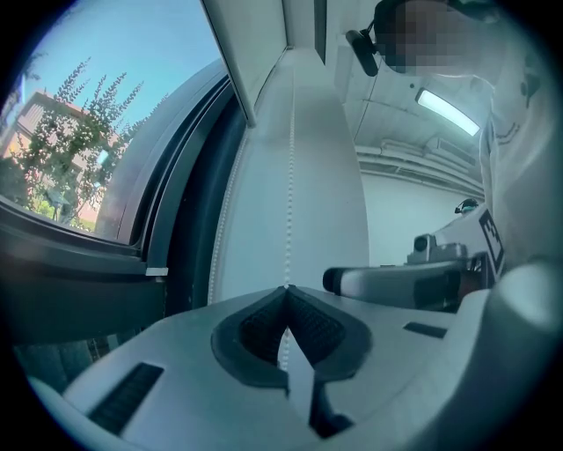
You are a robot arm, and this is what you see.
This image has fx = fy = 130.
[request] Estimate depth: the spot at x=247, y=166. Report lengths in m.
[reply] 0.228
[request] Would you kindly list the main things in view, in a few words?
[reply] Gripper, window, greenery, person, ceiling light, white panels
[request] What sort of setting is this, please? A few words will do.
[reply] Indoors, beside a window
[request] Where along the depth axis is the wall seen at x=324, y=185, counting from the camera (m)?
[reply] 0.197
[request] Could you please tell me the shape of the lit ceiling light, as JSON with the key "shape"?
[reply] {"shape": "rectangular"}
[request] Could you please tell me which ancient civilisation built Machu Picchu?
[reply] Machu Picchu was built by the Inca civilisation.
